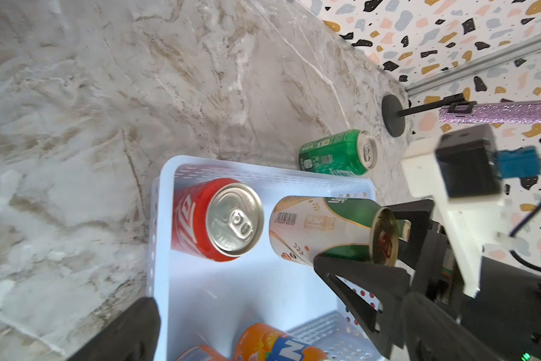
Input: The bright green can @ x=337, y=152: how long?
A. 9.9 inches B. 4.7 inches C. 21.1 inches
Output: B. 4.7 inches
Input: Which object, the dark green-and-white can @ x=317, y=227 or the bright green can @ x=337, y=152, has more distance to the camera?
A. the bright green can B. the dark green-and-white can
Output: A. the bright green can
